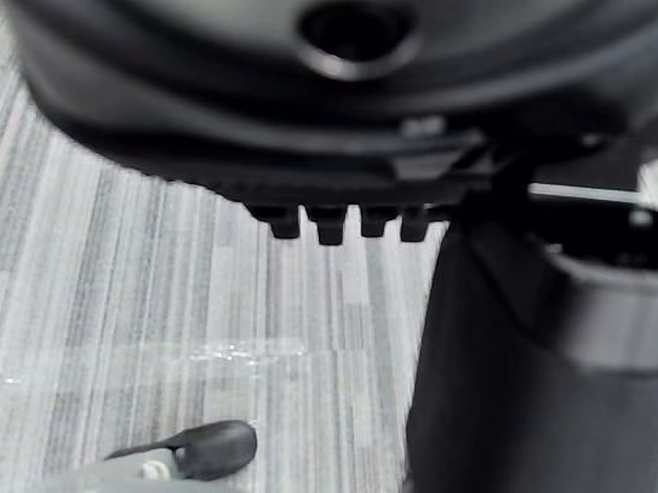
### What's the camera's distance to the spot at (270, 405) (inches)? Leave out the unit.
22.3

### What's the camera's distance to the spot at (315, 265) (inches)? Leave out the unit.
26.0

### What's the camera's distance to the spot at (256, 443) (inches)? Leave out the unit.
21.0

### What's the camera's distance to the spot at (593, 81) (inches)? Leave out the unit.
1.8

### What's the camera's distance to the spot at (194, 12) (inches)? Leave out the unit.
1.7

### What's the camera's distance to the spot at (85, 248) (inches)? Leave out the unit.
23.9

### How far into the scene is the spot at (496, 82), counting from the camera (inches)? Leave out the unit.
1.8

